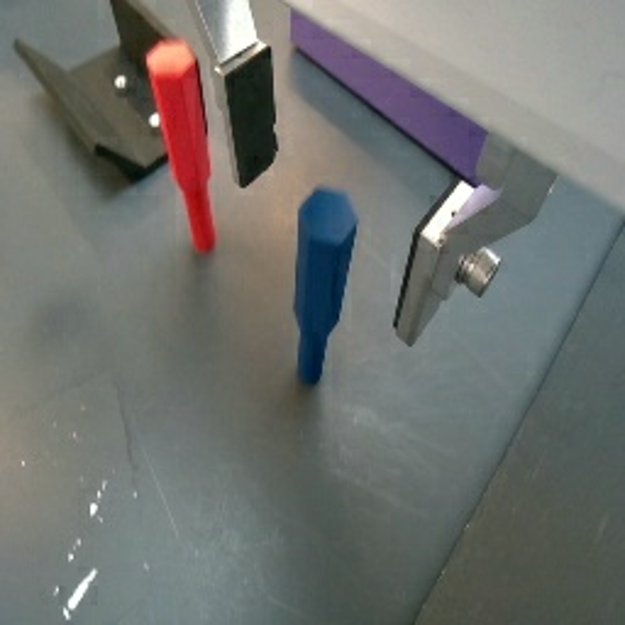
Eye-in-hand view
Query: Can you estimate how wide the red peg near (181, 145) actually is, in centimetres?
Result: about 2.2 cm
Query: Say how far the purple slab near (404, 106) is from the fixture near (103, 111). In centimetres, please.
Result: about 24.4 cm
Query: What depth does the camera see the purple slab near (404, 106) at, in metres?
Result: about 0.309 m
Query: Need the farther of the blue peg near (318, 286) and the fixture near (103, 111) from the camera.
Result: the fixture
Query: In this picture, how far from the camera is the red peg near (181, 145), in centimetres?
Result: about 19.8 cm
